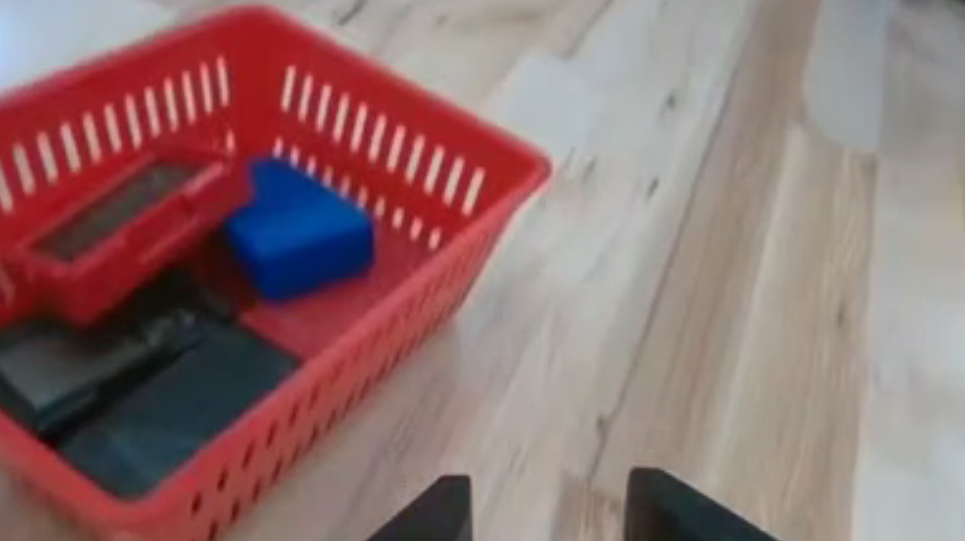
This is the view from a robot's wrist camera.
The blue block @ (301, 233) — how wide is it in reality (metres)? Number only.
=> 0.038
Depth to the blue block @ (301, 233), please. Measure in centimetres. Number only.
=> 22.3
